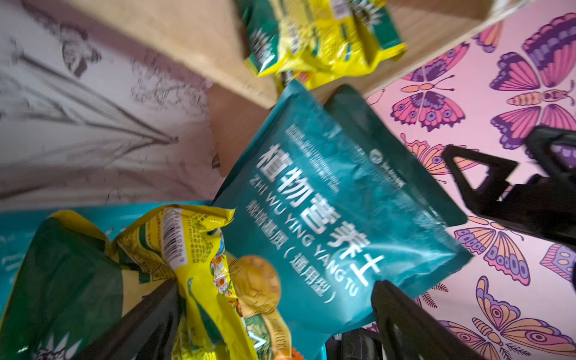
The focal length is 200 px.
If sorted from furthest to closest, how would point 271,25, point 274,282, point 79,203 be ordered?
1. point 79,203
2. point 271,25
3. point 274,282

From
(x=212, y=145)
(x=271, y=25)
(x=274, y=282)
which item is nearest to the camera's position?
(x=274, y=282)

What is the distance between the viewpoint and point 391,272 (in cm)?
18.2

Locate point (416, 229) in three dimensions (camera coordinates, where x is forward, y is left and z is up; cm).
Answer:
(18.5, -12.7, -4.6)

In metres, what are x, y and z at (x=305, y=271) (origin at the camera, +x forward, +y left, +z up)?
(0.172, -0.023, -0.076)

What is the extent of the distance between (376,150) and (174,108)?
0.344 meters

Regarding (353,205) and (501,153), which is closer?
(353,205)

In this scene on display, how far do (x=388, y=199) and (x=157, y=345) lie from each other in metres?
0.196

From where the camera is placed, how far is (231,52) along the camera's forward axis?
178 mm

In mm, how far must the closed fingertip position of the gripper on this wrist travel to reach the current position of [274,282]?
86

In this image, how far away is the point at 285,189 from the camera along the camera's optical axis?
0.188m

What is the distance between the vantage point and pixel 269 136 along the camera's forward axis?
0.692 ft

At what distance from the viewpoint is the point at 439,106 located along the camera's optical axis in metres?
0.543

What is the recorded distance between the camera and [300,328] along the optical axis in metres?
0.181

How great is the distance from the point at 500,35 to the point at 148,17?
0.736m

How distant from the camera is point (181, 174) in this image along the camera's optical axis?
1.106ft

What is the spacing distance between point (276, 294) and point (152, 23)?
0.200m

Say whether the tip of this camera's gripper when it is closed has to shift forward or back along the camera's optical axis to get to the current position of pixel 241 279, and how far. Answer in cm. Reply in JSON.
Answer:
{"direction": "forward", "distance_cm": 8.1}

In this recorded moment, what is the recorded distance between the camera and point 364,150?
0.247m

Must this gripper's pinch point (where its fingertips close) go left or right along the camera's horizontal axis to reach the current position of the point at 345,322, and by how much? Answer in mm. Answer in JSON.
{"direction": "right", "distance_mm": 57}

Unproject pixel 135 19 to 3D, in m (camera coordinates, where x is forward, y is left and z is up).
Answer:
(0.109, 0.077, 0.080)

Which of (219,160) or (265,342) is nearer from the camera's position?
(265,342)

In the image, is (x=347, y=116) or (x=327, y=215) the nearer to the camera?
(x=327, y=215)

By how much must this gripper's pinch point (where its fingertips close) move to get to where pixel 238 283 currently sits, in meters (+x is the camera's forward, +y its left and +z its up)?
(0.081, 0.035, -0.037)

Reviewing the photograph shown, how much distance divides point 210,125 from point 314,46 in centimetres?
28.4

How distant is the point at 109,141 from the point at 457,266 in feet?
1.371

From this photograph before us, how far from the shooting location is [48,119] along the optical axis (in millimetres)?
228
